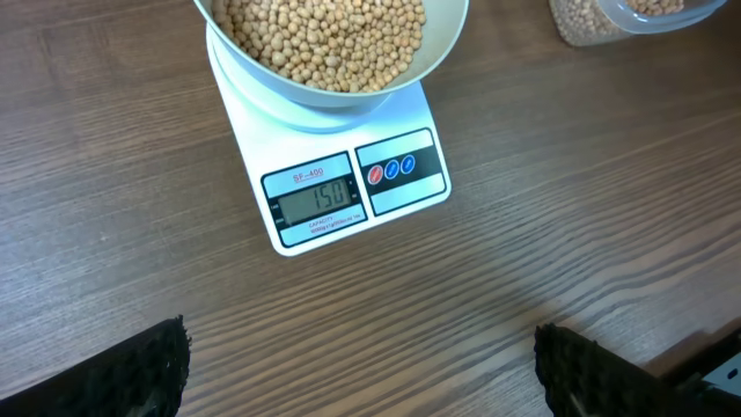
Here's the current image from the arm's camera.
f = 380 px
From the tips of the fingers, how far forward along the approach axis is the scale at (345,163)? In inches, please.
7.9 inches
The white bowl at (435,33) is the target. How far do I shift sideways and vertically to align? In inches, please.
1.7 inches right / 2.7 inches up
Robot self-check: advance 3.1 inches in gripper direction; still short of the display? Answer yes or no.
Yes
Please check if the fingers are aligned to the scale within 0.5 inches. Answer yes or no.
No
How far forward is the white bowl, measured from the fingertips along where the gripper points? In inches, please.
8.3 inches
